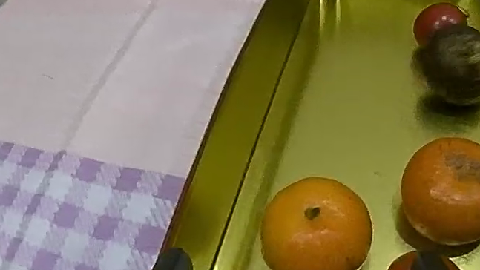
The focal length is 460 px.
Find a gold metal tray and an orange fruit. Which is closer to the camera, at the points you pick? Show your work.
Gold metal tray: at (323, 93), depth ≈ 22.9 cm
Orange fruit: at (315, 230), depth ≈ 15.3 cm
Comparison: 15.3 < 22.9
Answer: orange fruit
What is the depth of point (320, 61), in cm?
24.2
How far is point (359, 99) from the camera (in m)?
0.224
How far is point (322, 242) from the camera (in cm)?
15.2
